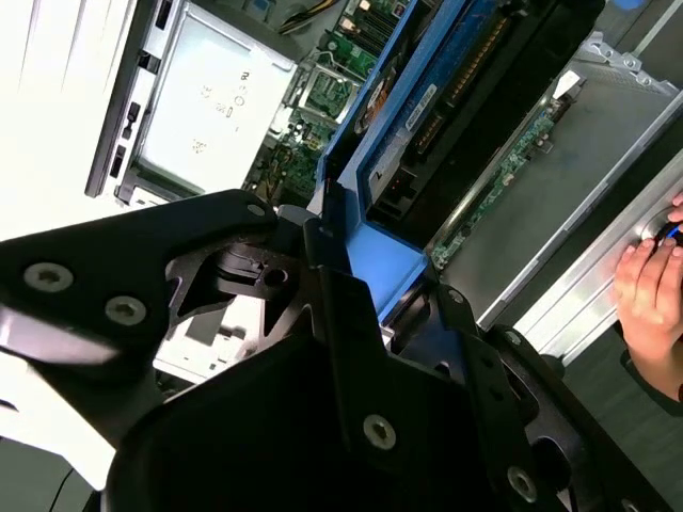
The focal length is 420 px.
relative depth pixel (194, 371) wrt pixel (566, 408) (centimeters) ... 53.3
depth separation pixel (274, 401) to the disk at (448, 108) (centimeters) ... 4.9
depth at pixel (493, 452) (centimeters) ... 7.3
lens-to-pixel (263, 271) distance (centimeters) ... 10.9
